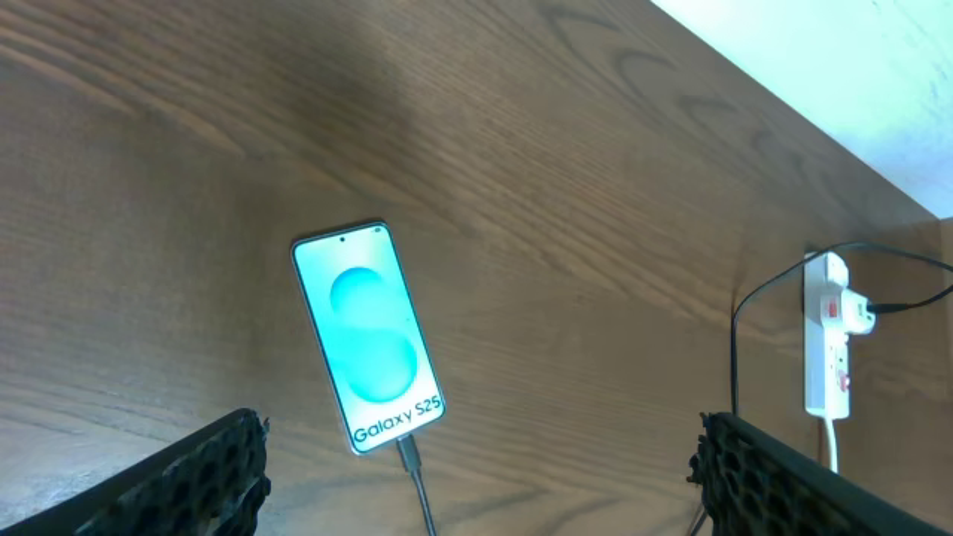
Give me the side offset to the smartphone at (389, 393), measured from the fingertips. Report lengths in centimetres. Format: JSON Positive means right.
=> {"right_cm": -6.1}
